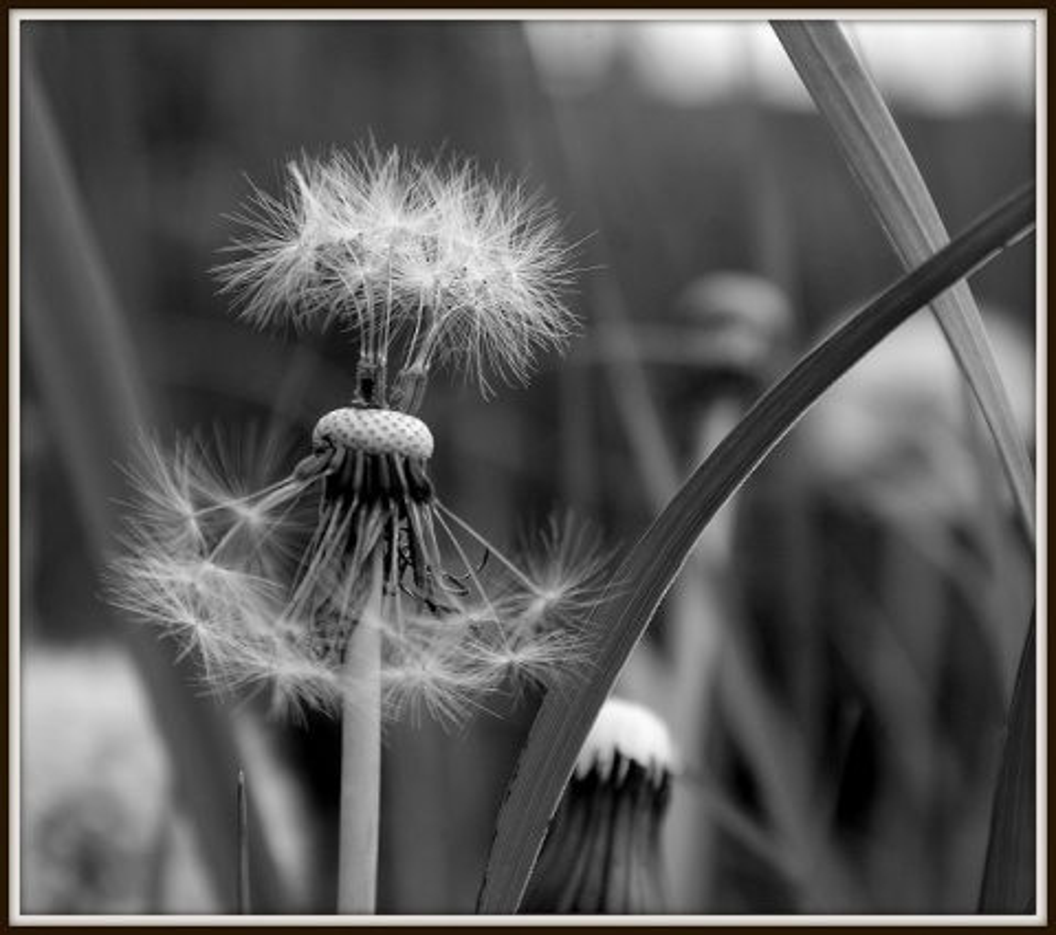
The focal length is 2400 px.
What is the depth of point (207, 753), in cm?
21.6
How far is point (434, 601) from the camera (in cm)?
17.8
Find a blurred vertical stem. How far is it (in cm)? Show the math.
Pixel: (93, 443)
Endpoints: (27, 67), (225, 905)
Apparent span = √((225 - 27)² + (905 - 67)²) = 861 px
Real span ≈ 7.6 cm
Distance from the camera = focal length × real span / apparent span = 2400 × 7.6 / 861 = 21.2 cm
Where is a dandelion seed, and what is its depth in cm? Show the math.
Pixel: (368, 456)
Endpoints: (324, 707), (421, 166)
Apparent span = √((421 - 324)² + (707 - 166)²) = 550 px
Real span ≈ 4.2 cm
Distance from the camera = focal length × real span / apparent span = 2400 × 4.2 / 550 = 18.3 cm
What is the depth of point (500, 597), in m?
0.187
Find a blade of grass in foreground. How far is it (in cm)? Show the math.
Pixel: (683, 535)
Endpoints: (478, 911), (1019, 192)
Apparent span = √((1019 - 478)² + (911 - 192)²) = 900 px
Real span ≈ 6.4 cm
Distance from the camera = focal length × real span / apparent span = 2400 × 6.4 / 900 = 17.1 cm
